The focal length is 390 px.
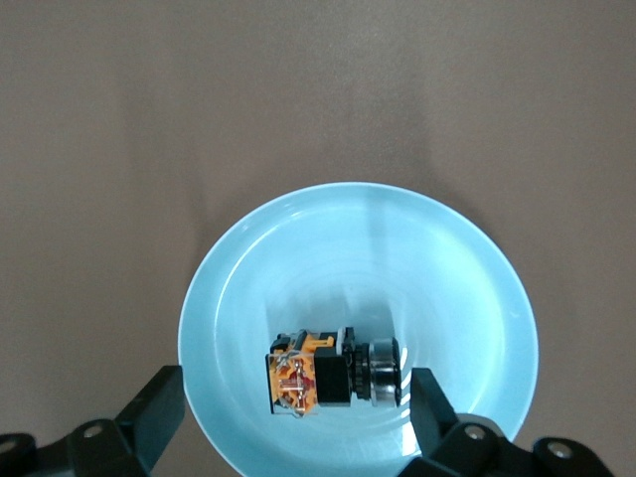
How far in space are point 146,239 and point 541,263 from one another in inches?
8.78

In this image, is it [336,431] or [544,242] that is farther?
[336,431]

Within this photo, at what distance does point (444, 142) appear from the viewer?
0.203 metres

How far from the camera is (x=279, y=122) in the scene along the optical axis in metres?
0.208

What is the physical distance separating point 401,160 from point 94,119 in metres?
0.173

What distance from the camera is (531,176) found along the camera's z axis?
0.202m

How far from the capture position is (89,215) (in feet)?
0.736

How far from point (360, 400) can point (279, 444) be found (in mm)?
58

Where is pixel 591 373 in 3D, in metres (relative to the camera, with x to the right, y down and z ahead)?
(0.154, 0.074, 0.216)

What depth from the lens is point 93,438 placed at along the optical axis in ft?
0.330

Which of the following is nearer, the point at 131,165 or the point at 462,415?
the point at 462,415

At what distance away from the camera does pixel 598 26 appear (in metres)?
0.189

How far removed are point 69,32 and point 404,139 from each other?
192 millimetres

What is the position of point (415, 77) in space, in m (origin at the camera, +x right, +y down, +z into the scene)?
(0.049, -0.086, 0.199)

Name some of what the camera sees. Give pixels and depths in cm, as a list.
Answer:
- switch (333, 370): 18.9 cm

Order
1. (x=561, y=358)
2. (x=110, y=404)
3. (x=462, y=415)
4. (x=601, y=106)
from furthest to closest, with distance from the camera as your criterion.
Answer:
(x=110, y=404) → (x=561, y=358) → (x=601, y=106) → (x=462, y=415)

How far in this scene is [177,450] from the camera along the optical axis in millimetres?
245

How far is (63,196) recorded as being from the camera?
0.734 ft
